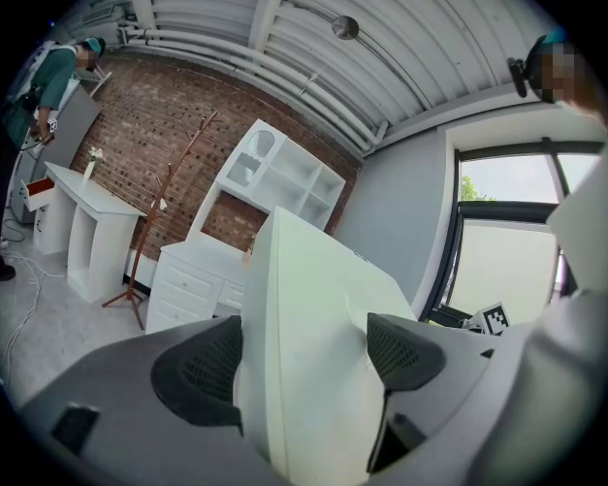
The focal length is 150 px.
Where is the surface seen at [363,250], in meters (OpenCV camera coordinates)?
(0.540, 0.071, 1.285)

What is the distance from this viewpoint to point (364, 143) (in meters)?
1.46

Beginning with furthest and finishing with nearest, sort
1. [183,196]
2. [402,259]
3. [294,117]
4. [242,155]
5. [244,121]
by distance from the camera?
[294,117]
[244,121]
[183,196]
[242,155]
[402,259]

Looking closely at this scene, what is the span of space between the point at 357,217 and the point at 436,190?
2.667 ft

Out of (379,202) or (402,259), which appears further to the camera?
(379,202)

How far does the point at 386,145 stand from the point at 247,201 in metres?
1.76

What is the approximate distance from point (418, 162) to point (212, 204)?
1.96 meters

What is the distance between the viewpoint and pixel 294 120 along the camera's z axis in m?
1.43

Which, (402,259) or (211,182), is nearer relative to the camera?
(402,259)

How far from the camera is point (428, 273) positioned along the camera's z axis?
30.31 inches

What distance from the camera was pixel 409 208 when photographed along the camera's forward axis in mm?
1029

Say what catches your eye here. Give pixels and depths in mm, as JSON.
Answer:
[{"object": "board", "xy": [312, 333], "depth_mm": 77}]

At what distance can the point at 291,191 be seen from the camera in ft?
4.72

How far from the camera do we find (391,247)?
1.05 metres

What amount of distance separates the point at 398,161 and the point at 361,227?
85.9 centimetres

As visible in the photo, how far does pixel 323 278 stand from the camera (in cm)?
11.1

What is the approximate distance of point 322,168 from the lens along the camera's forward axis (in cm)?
131.5

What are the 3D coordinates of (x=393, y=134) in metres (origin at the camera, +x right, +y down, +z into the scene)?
(1.028, -1.259, 1.311)
